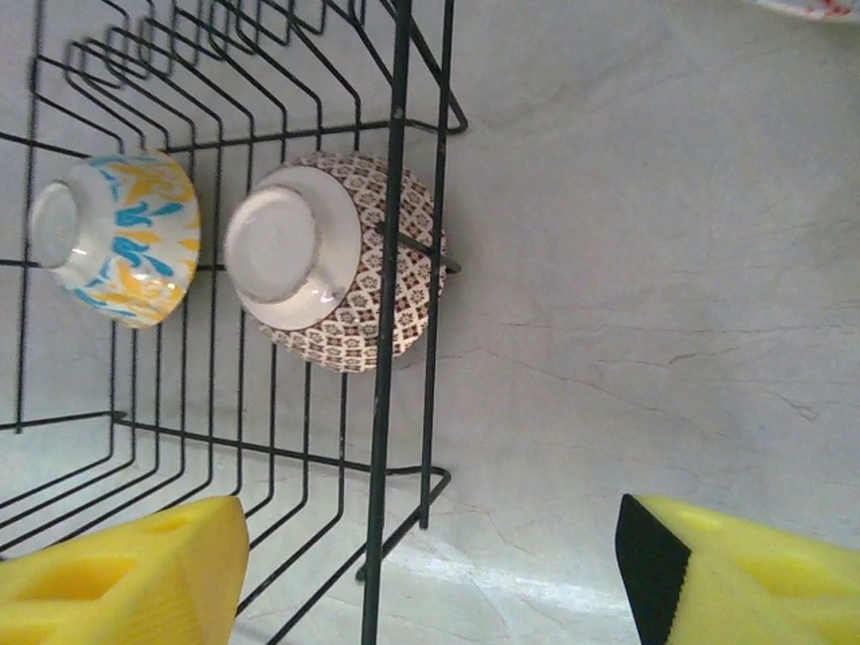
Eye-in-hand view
### Camera stays still; the dish rack at (165, 79) moves. Right or left to be horizontally centred? Return JSON.
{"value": "right"}

### Is the brown patterned bowl at (303, 251) found to the left or right of the dish rack at (165, 79) in this wrist-cam image? Return JSON.
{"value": "right"}

### Camera-relative depth: does the dish rack at (165, 79) move closer or farther to get to the brown patterned bowl at (303, 251)? Return JSON.
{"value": "closer"}

### To place the brown patterned bowl at (303, 251) at the dish rack at (165, 79), would a person move it down or up in the picture? Return JSON.
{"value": "up"}

